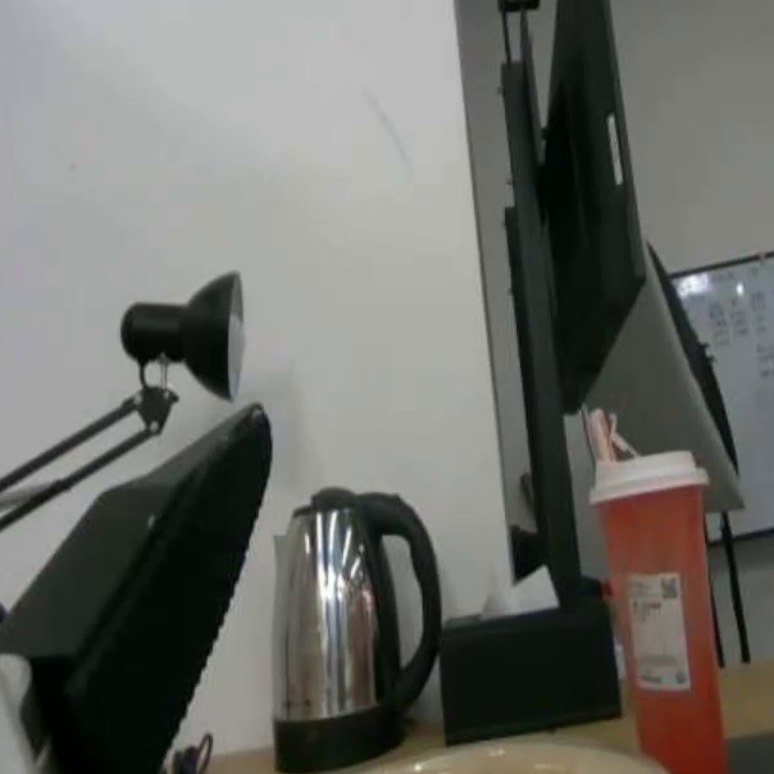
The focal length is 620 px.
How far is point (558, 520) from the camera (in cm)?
101.0
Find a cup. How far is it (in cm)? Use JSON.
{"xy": [647, 500], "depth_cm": 45.5}
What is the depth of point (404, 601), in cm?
87.4
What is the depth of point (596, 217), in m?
0.976
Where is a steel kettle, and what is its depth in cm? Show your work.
Location: (344, 686)
Edge pixels: (274, 630), (440, 630)
Size in pixels = 440 − 274 = 166 px
Physical size ≈ 19.8 cm
Depth = focal length × physical size / size in pixels = 620 × 19.8 / 166 = 74.0 cm
